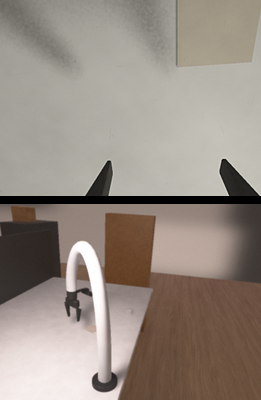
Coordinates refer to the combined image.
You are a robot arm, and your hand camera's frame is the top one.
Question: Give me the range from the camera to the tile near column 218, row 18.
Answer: From the lens, the tile near column 218, row 18 is about 14.7 centimeters away.

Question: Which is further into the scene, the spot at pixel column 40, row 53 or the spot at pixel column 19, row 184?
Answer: Of the spot at pixel column 40, row 53 and the spot at pixel column 19, row 184, the one sitting further away is the spot at pixel column 19, row 184.

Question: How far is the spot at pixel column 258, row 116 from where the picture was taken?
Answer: Measured from the camera, the spot at pixel column 258, row 116 is 17.5 centimeters away.

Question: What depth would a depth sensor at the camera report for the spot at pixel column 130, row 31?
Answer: In this image, the depth of the spot at pixel column 130, row 31 is roughly 15.9 centimeters.

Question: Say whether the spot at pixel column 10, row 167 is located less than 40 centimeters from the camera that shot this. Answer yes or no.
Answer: yes

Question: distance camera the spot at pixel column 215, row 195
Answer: From the lens, the spot at pixel column 215, row 195 is about 21.8 centimeters away.

